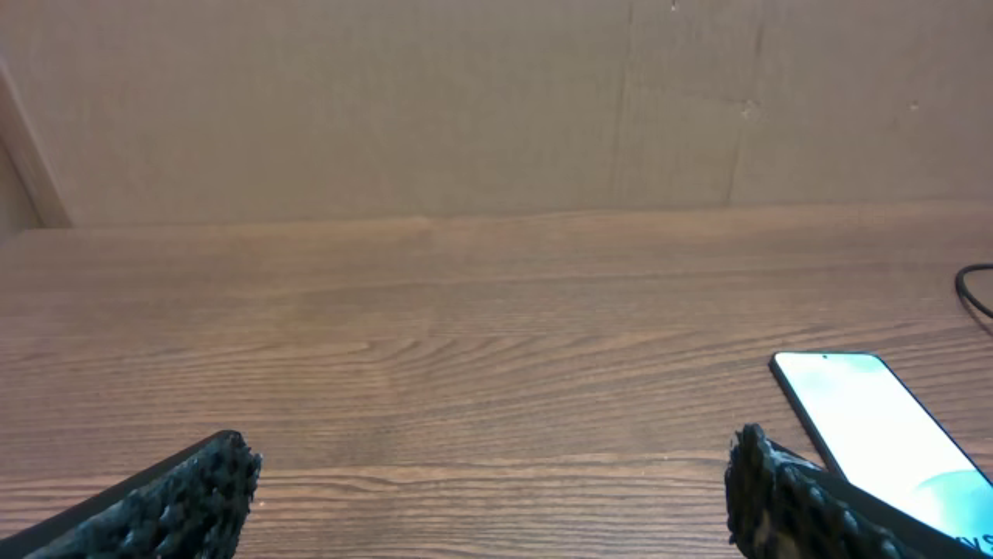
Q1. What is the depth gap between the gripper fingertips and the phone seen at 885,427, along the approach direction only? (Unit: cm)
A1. Looks like 16.3 centimetres.

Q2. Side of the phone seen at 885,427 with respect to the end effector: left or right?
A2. Hmm, right.

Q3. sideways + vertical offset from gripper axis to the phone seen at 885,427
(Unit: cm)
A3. Go 23.6 centimetres right and 14.1 centimetres down.

